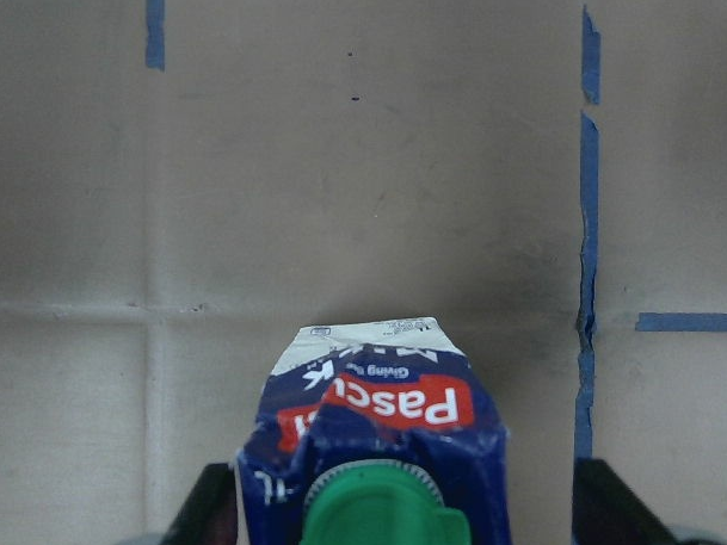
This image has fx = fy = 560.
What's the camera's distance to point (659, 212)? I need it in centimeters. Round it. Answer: It's about 31 cm away.
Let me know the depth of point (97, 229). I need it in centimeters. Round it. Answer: Maybe 30 cm.
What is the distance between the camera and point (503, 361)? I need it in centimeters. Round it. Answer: 31 cm, roughly.
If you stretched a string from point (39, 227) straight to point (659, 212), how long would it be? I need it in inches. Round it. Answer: Around 13 in, point to point.
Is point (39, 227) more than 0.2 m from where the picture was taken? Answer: yes
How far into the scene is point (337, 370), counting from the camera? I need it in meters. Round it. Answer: About 0.16 m from the camera.
